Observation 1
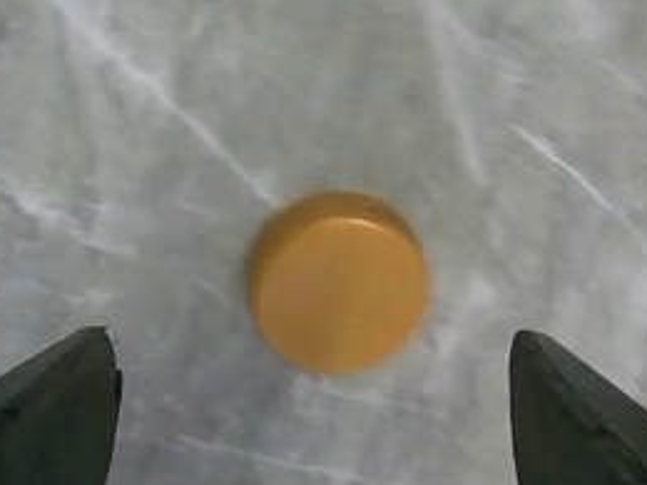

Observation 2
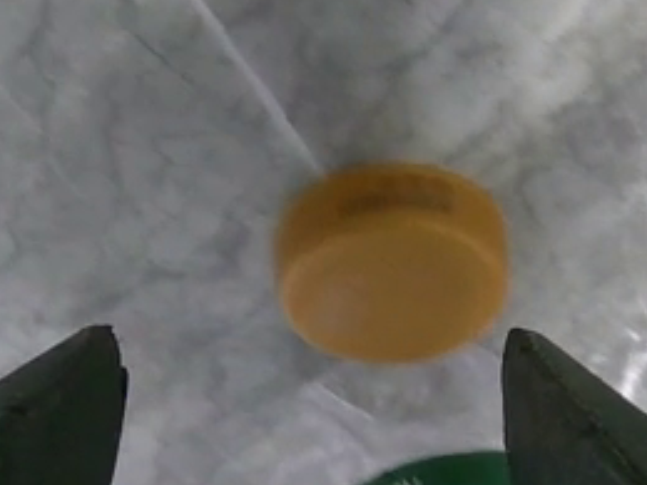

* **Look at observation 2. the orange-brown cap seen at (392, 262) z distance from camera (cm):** 16
